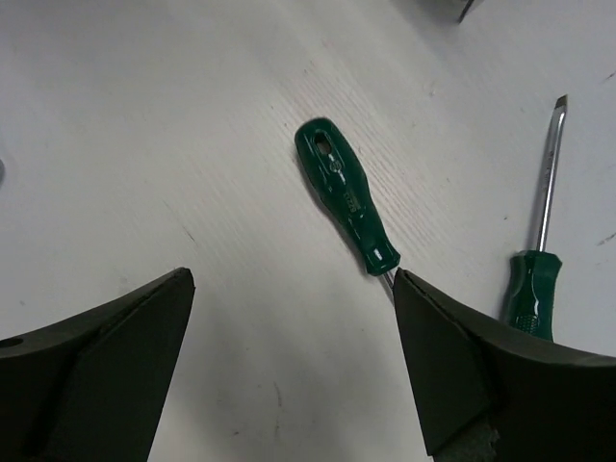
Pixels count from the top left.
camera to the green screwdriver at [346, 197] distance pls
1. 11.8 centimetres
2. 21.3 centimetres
2. 21.3 centimetres
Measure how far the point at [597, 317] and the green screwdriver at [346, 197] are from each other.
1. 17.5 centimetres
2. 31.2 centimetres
1. 17.5 centimetres
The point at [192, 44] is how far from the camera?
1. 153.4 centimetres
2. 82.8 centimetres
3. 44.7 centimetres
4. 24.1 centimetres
4. 24.1 centimetres
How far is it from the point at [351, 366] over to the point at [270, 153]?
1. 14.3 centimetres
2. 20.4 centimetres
1. 14.3 centimetres
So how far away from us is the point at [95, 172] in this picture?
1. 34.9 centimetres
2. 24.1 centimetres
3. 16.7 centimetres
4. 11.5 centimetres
2. 24.1 centimetres
